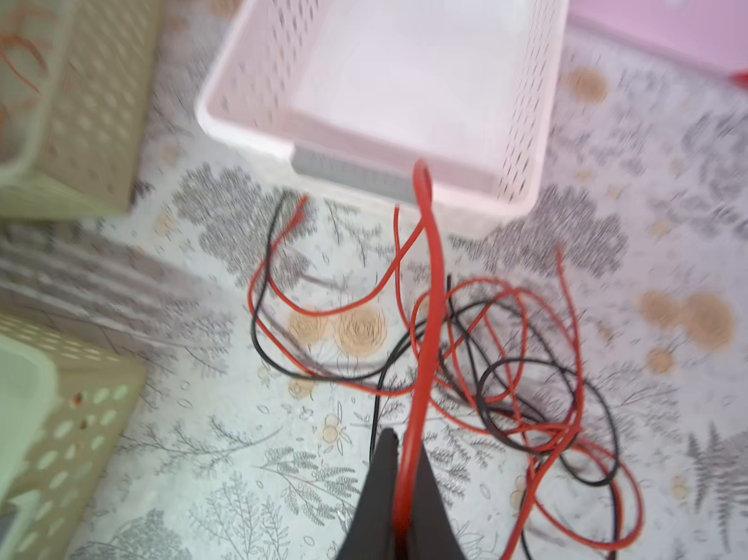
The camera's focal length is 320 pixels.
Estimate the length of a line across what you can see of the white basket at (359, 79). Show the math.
Physical size ~ 21.0 cm
Edges: (217, 60), (550, 115)
Size in the image = sqrt((550 - 217)**2 + (115 - 60)**2) = 338 px
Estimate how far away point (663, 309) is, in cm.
26.1
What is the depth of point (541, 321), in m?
0.25
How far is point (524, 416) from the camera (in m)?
0.23
